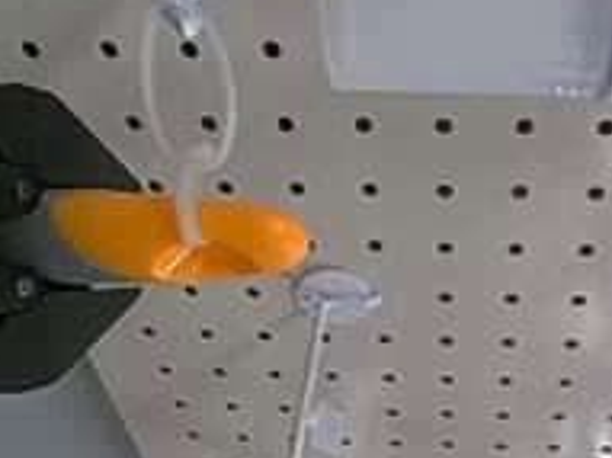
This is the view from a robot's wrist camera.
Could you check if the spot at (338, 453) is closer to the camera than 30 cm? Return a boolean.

false

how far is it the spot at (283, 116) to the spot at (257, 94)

1.2 cm

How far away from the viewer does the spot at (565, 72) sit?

11.9 cm

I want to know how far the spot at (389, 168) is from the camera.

26.4 cm

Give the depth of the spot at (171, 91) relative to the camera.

26.2 cm

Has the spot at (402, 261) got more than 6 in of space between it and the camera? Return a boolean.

true

